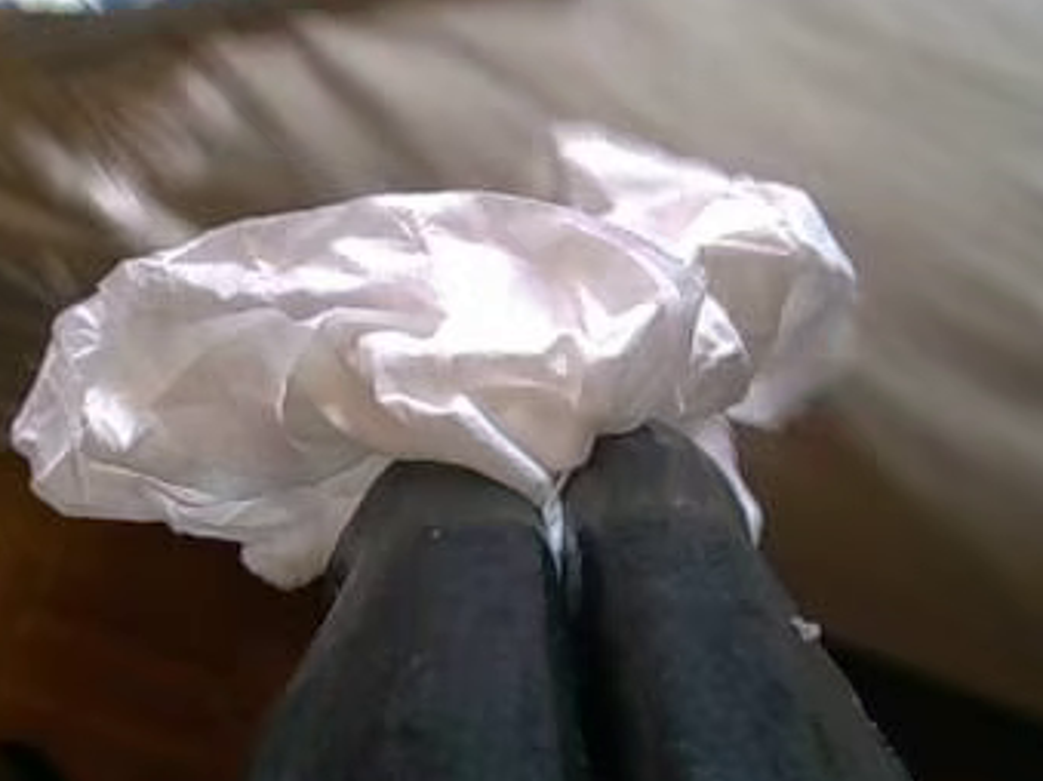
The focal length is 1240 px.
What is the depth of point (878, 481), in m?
0.332
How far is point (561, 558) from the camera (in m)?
0.076
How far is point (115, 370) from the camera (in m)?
0.110
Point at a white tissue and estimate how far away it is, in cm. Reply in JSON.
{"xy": [241, 379], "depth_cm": 10.2}
